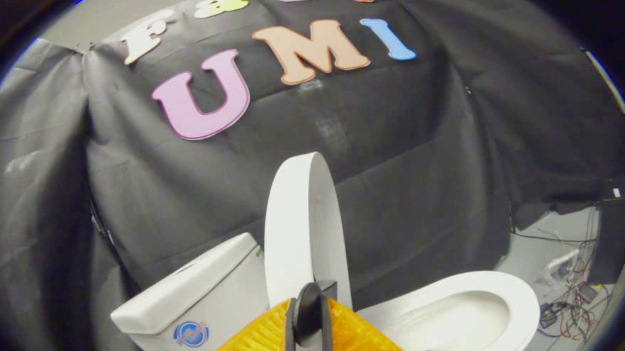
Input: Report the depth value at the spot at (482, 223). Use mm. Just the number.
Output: 788
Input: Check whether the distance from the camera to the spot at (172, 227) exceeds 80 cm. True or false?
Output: False.
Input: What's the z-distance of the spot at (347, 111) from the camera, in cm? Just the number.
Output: 71.0
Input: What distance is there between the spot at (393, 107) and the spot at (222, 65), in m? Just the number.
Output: 0.587
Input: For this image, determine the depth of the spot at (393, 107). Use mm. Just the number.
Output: 750
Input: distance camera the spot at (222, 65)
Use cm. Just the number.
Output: 62.9
